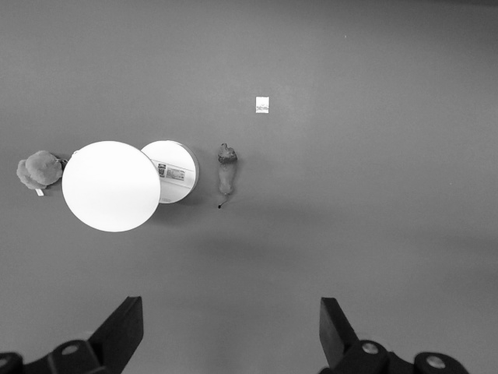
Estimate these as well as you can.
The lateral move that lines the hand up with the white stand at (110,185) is 16.5 cm left.
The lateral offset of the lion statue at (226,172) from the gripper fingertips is 3.6 cm left.
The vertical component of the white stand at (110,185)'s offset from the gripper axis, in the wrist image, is 5.0 cm up.
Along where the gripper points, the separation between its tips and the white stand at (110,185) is 21.5 cm.
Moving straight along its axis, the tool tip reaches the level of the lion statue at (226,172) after 38.0 cm.
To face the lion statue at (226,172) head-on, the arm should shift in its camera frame up.
